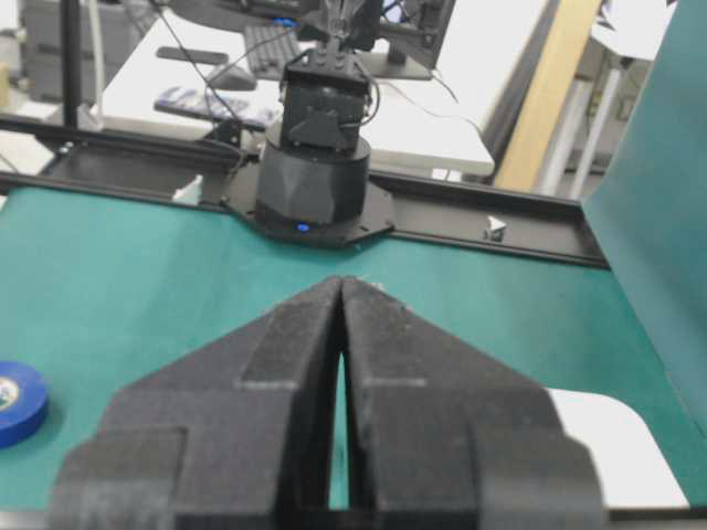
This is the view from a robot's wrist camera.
what depth is the blue tape at
Answer:
48.6 cm
How far into the scene is pixel (71,498), counting from the camera?
Answer:
7.5 cm
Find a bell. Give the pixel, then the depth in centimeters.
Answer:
I don't see any bell in this image.
